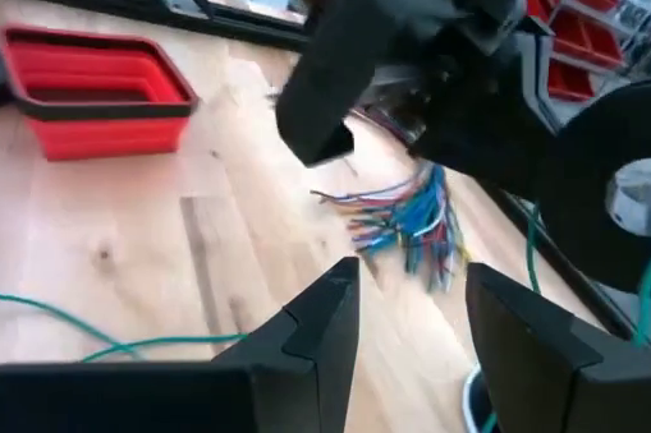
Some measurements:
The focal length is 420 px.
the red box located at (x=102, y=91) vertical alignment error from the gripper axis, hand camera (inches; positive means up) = 0.9
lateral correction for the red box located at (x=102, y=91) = left
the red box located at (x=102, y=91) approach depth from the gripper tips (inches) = 11.3
